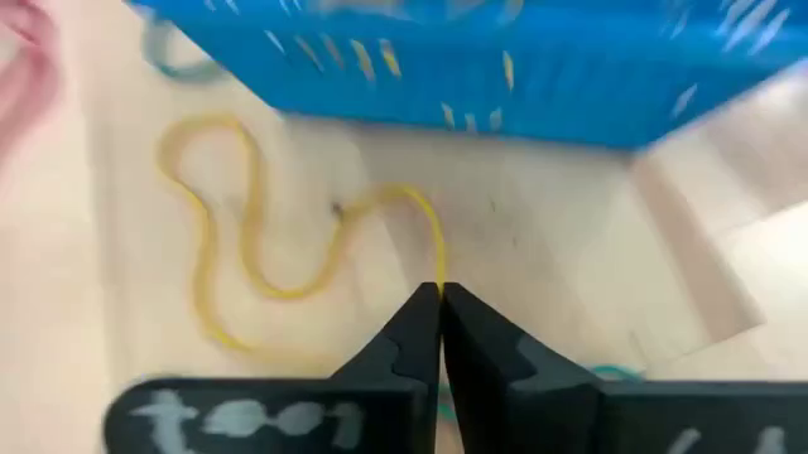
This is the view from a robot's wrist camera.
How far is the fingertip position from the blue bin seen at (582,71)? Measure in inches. 2.5
